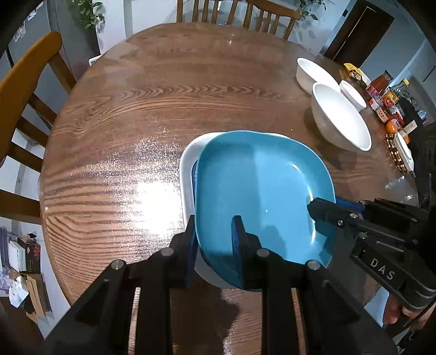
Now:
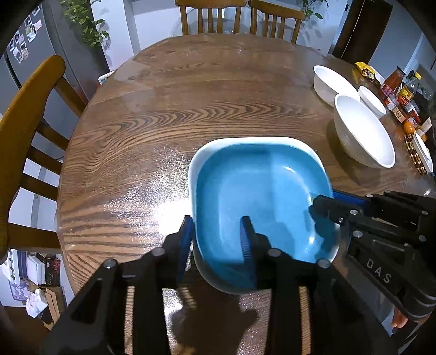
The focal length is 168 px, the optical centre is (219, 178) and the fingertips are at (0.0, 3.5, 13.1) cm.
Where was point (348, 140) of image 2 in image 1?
[325, 125]
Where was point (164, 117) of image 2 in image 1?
[151, 90]
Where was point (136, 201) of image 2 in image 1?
[119, 162]
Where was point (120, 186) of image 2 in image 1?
[104, 148]
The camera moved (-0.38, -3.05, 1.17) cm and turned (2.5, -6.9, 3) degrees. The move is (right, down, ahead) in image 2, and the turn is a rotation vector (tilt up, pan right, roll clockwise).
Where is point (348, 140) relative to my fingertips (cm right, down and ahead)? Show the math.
Same point in image 1: (325, 125)
Lens distortion: too large to triangulate
Depth: about 16.6 cm
Right of the camera: about 16.9 cm
Down from the camera: about -5.0 cm
Offset = (right, down, depth) - fingertips = (16.9, -5.0, 16.6) - (0.0, 3.5, 13.1) = (16.9, -8.5, 3.5) cm
Would closing now pinch that exact spot? no
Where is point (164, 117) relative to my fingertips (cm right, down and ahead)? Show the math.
Same point in image 1: (151, 90)
Lens distortion: too large to triangulate
Depth: about 21.4 cm
Right of the camera: about -7.7 cm
Down from the camera: about -8.5 cm
Offset = (right, down, depth) - fingertips = (-7.7, -8.5, 21.4) - (0.0, 3.5, 13.1) = (-7.7, -12.0, 8.3) cm
Would closing now pinch that exact spot? no
